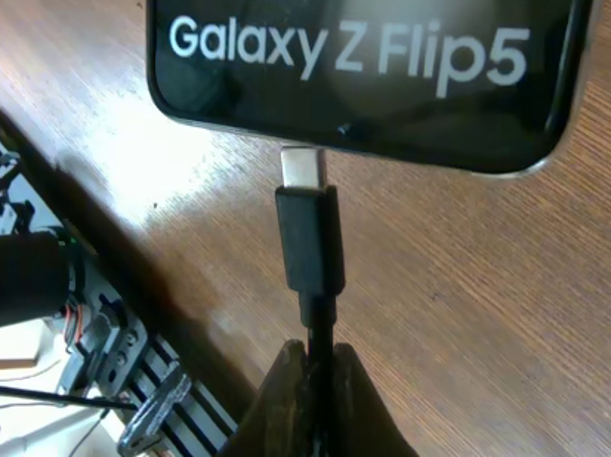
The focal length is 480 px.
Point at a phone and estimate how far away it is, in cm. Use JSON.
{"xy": [380, 40], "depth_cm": 6.5}
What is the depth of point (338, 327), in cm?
28.2
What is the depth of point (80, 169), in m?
0.394
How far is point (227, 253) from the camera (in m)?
0.321
